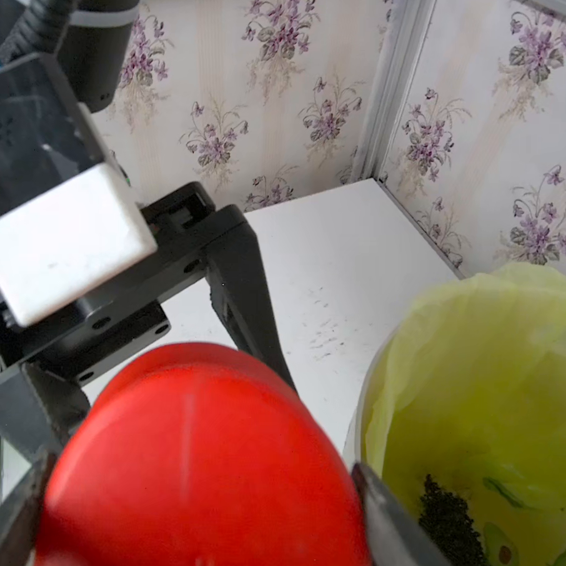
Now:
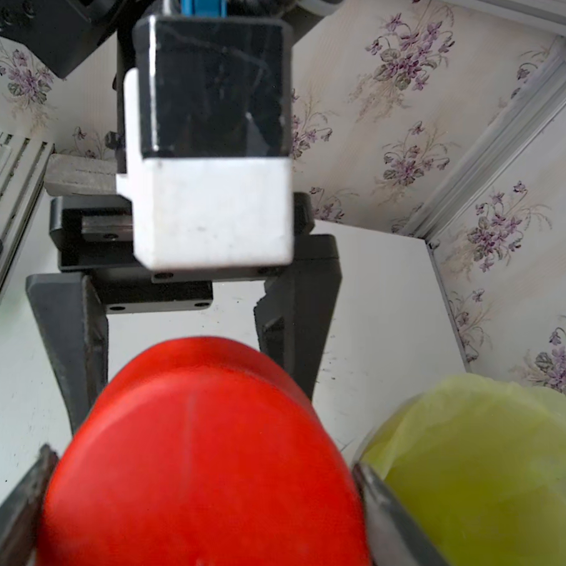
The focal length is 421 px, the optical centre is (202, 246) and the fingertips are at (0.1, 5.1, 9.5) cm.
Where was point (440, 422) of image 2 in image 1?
[426, 343]
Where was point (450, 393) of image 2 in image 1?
[422, 312]
